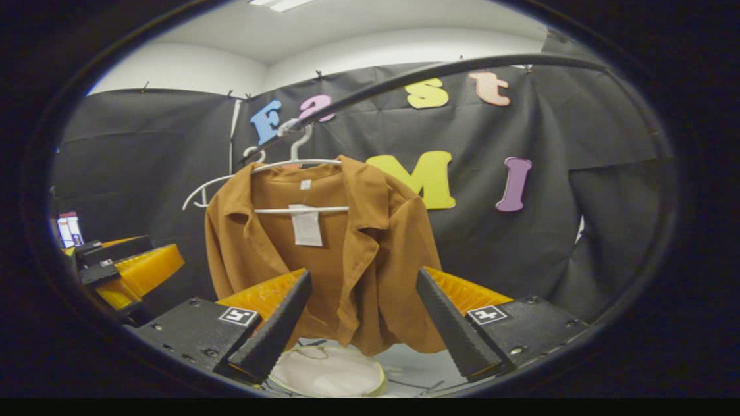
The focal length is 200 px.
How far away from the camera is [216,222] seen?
0.289 meters

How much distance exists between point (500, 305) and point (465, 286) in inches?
1.47

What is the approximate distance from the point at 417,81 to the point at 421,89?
751 mm

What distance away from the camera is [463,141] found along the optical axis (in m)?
0.700

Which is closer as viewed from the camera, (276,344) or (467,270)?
(276,344)

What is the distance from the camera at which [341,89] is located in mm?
783

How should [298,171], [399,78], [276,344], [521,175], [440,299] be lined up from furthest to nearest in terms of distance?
[521,175] → [298,171] → [399,78] → [440,299] → [276,344]

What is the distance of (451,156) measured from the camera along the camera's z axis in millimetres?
728

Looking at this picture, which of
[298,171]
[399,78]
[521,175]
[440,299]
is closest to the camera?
[440,299]

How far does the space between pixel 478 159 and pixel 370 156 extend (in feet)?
1.504

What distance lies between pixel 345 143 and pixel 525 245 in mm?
1000

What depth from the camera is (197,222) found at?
29.27 inches

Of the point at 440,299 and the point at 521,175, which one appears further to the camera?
the point at 521,175

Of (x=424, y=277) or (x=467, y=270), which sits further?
(x=467, y=270)

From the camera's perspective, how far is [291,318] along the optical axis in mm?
92

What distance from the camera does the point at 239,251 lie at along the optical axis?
288 millimetres

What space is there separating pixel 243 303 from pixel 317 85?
1079mm

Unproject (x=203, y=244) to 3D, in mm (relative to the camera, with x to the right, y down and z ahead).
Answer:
(-907, 220, 760)

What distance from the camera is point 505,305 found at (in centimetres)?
7.2

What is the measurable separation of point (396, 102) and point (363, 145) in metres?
0.273

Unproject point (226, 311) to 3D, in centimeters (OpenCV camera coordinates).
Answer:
(-7.0, 5.8, 6.3)

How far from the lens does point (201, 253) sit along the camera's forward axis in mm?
754

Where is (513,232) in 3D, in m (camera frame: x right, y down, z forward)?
(0.640, 0.115, 0.696)
